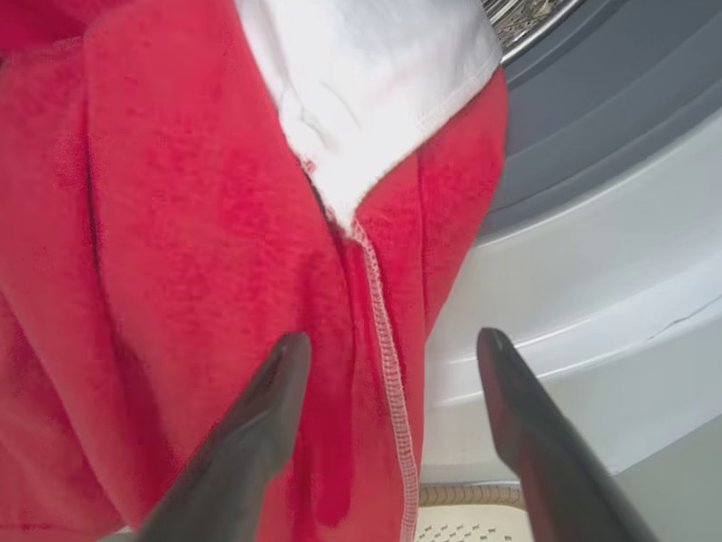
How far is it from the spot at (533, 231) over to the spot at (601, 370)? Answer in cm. 8.2 cm.
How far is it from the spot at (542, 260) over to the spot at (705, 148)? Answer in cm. 6.0 cm.
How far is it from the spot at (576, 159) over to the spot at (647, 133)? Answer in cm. 2.0 cm.
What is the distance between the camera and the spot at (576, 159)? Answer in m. 0.118 m.
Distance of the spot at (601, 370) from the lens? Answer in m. 0.180 m.
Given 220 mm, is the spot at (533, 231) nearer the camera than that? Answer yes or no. Yes.
